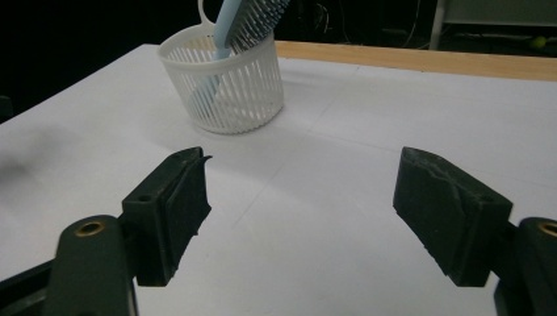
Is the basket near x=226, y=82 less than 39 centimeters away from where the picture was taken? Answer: Yep.
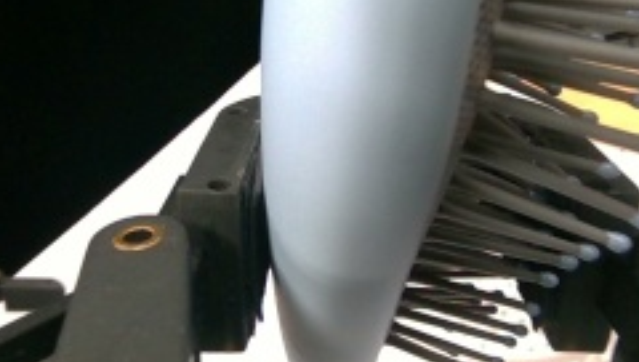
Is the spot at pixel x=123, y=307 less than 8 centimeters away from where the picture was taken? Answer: Yep.
